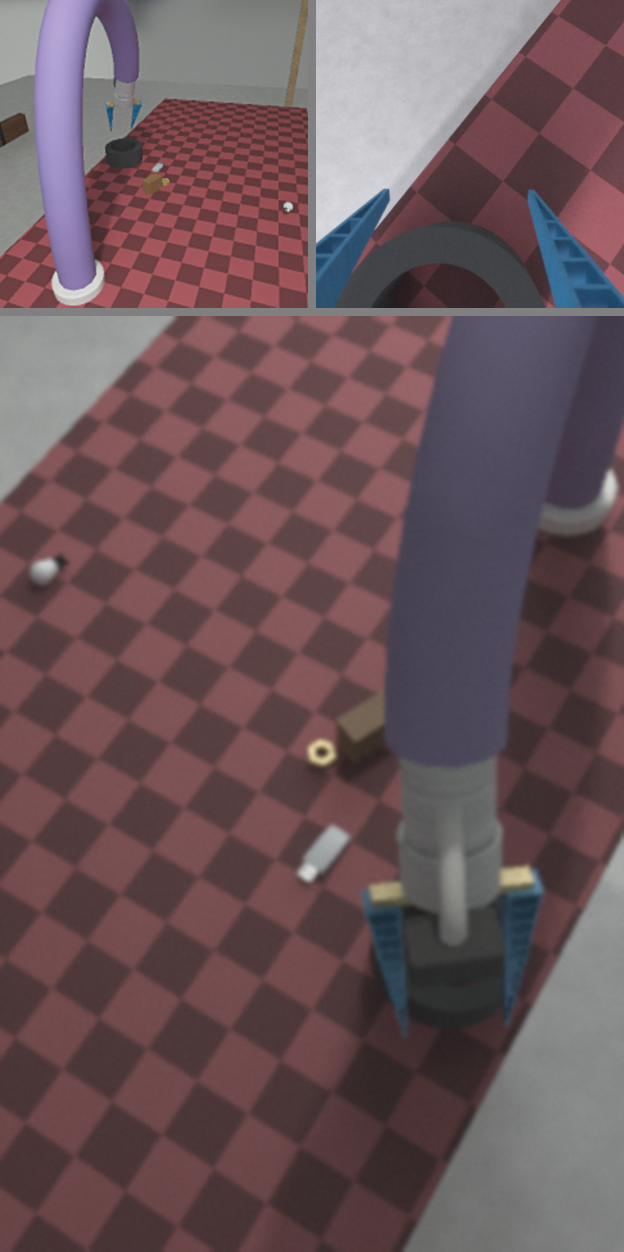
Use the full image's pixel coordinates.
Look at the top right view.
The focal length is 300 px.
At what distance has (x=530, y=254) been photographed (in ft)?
0.655

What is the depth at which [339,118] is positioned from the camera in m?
1.224

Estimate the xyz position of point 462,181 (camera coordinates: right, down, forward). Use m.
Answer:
(-0.005, 0.019, 0.210)

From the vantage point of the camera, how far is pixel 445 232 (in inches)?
6.25

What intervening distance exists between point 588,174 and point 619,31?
0.113 metres

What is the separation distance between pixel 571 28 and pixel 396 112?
1.062 metres

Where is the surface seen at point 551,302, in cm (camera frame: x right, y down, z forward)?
(5.1, 9.4, 19.4)

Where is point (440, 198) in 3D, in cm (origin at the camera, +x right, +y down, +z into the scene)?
(-2.1, 3.1, 21.0)

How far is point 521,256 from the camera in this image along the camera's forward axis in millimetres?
200

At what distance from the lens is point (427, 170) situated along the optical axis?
0.214 metres

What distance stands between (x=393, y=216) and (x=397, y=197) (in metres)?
0.978

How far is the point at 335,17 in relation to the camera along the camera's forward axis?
130.2 cm

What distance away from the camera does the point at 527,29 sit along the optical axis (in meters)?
1.224

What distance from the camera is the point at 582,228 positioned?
199mm

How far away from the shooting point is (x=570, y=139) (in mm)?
209
